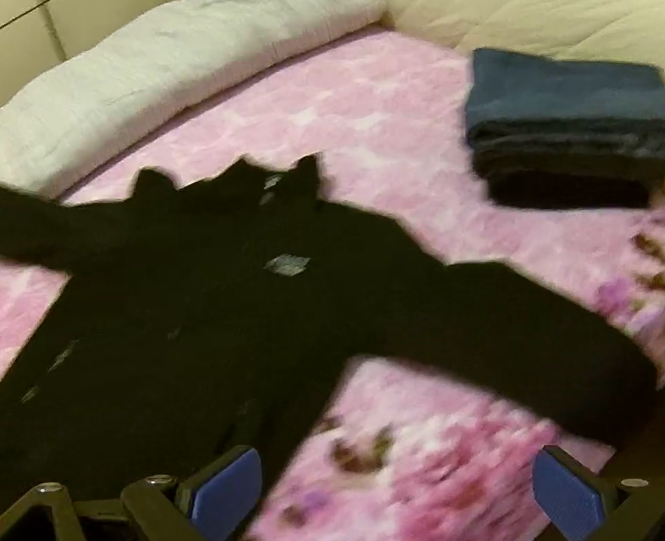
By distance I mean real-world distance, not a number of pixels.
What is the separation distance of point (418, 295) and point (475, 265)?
0.267 feet

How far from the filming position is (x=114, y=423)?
1.865 feet

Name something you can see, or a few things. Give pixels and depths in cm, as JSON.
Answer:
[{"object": "small pale chest logo", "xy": [288, 263], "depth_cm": 70.1}, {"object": "cream padded headboard", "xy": [569, 11], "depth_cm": 84.1}]

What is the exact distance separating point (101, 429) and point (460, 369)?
43.5cm

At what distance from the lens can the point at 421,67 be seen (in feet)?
3.49

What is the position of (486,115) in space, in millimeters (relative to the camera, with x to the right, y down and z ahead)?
(206, -220, 668)

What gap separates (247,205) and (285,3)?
64.2 centimetres

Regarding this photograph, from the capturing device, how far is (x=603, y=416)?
490mm

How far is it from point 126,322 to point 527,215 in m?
0.58

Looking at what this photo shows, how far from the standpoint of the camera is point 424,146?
86.1 centimetres

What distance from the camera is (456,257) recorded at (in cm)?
66.7

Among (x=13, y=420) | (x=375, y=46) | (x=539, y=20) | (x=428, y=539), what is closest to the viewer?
(x=428, y=539)

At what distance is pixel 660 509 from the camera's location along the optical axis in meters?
0.07

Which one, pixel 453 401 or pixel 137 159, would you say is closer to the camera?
pixel 453 401

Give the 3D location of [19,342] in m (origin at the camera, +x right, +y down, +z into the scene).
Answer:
(-0.504, 0.095, 0.706)

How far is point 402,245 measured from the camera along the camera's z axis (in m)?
0.67

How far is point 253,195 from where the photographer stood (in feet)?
2.66

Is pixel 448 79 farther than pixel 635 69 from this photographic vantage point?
Yes
